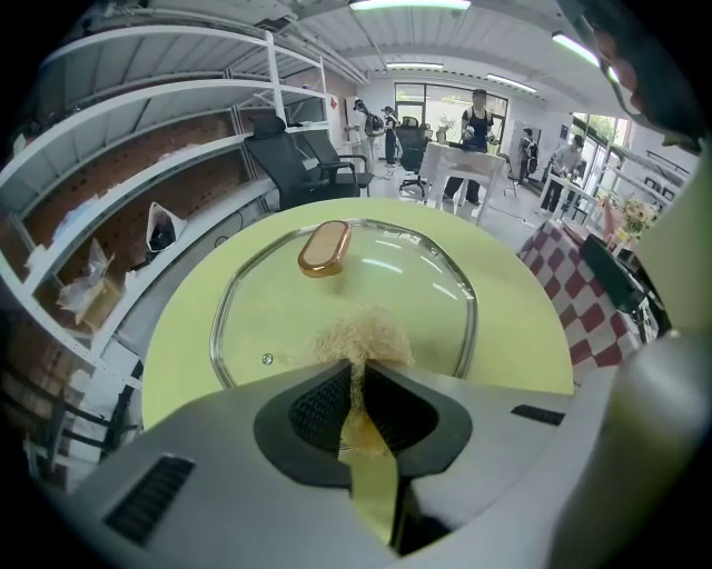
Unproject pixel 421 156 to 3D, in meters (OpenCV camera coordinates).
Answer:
(0.987, -1.947, 2.184)

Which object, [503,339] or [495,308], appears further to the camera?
[495,308]

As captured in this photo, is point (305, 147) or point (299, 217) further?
point (305, 147)

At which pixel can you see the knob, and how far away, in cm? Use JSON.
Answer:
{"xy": [324, 247], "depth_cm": 14.2}

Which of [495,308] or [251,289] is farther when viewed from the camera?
[251,289]

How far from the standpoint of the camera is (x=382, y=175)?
340.5 centimetres

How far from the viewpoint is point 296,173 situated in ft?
3.924

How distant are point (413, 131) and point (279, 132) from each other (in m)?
2.170

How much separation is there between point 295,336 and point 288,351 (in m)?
0.018

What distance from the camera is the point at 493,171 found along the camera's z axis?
3.847 ft

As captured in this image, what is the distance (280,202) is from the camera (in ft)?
3.646

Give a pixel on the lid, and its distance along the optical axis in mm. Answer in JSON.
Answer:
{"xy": [423, 278], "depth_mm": 205}

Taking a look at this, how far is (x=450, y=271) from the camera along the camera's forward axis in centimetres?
20.5

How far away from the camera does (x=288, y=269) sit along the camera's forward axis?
0.771 feet

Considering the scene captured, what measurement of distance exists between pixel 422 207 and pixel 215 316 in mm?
426

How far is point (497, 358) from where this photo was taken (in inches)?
5.06

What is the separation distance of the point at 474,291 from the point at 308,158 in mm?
2910

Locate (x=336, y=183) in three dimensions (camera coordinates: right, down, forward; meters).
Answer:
(-0.202, -0.920, 1.463)

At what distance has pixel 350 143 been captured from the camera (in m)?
2.900
